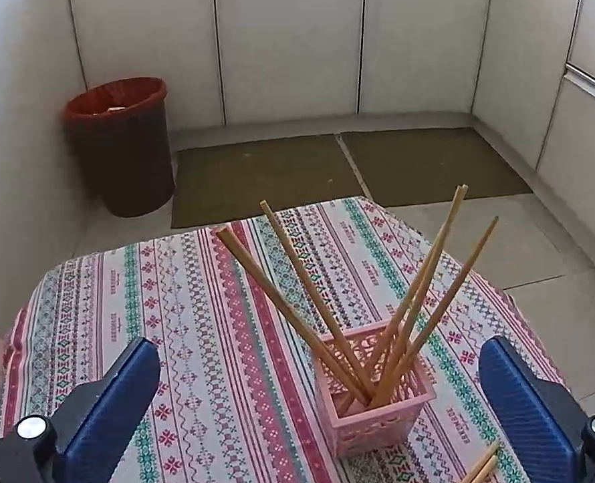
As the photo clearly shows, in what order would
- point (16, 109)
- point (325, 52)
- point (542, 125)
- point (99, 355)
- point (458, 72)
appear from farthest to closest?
point (458, 72), point (325, 52), point (542, 125), point (16, 109), point (99, 355)

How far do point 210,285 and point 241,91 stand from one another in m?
0.794

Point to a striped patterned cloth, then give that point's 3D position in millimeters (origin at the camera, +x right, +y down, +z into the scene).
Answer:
[200, 328], at (-106, 95, 435)

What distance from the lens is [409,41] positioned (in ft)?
3.491

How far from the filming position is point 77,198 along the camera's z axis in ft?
3.118

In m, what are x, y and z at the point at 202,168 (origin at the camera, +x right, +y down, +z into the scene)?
(-0.277, -0.211, 1.159)

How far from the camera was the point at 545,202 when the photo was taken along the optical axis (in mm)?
986

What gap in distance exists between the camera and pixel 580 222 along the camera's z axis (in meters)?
0.835

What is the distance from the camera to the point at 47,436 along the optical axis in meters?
0.066

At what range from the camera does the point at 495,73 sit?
1.061 meters

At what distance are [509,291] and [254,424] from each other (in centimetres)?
65.3

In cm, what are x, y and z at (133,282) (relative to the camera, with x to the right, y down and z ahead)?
(-20.3, 5.2, 48.1)

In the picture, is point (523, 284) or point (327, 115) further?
point (327, 115)

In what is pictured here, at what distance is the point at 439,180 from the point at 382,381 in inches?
35.25

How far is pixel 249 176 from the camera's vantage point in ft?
3.662

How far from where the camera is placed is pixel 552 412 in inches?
2.82

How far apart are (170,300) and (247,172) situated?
723 mm

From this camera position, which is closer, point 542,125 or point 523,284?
point 523,284

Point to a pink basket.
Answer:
[376, 401]
